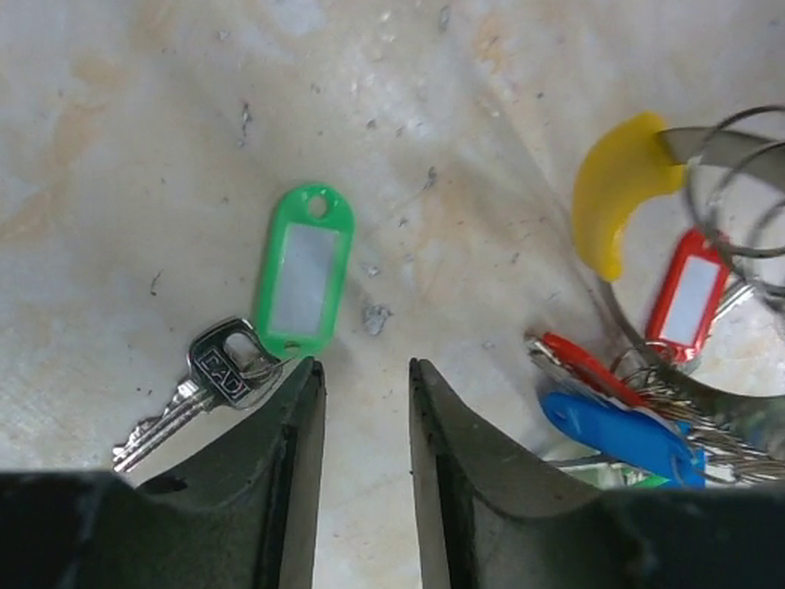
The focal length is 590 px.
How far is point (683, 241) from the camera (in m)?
0.198
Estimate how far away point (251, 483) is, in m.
0.074
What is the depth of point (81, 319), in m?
0.148
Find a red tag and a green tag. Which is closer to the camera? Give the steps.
Red tag: at (681, 317), depth ~ 20.5 cm
Green tag: at (312, 235), depth ~ 16.1 cm
Compare the depths: 16.1 < 20.5
Closer to the camera: green tag
